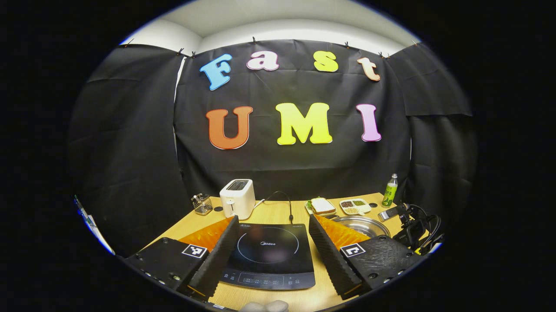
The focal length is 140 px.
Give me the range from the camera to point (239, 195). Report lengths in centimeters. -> 52.9 cm
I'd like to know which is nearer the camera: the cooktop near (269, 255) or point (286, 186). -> The cooktop near (269, 255)
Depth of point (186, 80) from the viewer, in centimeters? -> 71.3 cm
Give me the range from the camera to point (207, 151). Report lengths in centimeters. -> 78.2 cm
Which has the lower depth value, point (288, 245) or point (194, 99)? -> Point (288, 245)
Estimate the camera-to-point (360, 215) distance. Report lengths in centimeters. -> 47.4 cm
